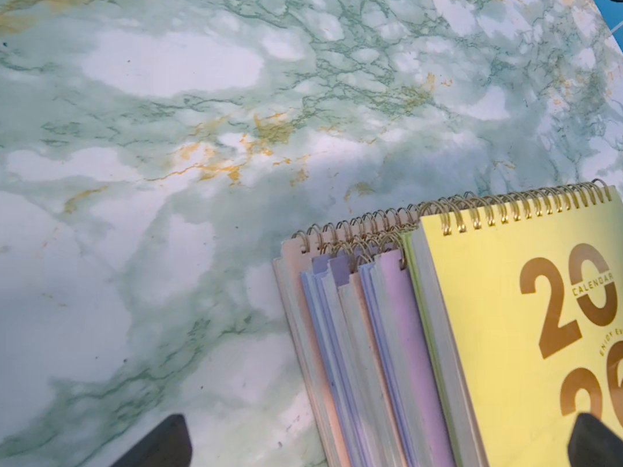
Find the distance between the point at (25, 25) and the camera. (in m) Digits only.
0.191
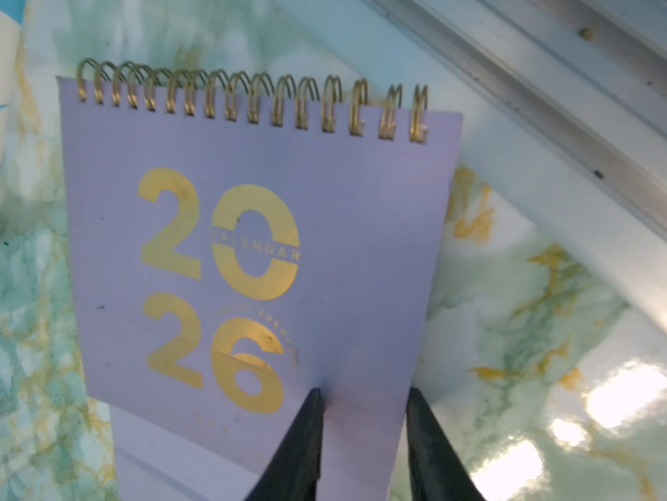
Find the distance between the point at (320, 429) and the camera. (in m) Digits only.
0.090
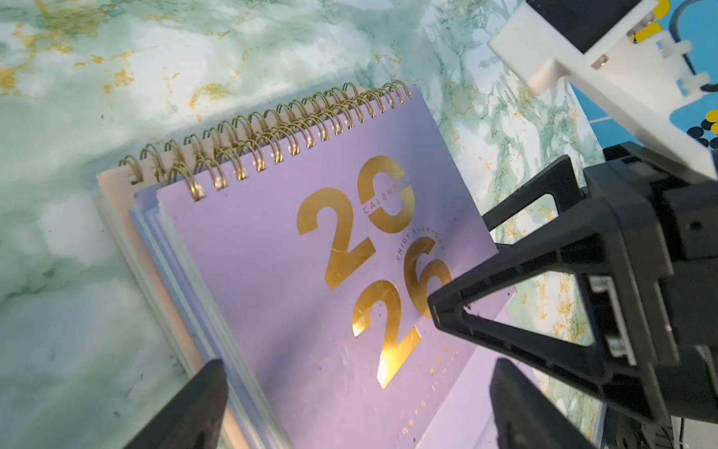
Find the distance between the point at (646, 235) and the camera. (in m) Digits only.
0.099
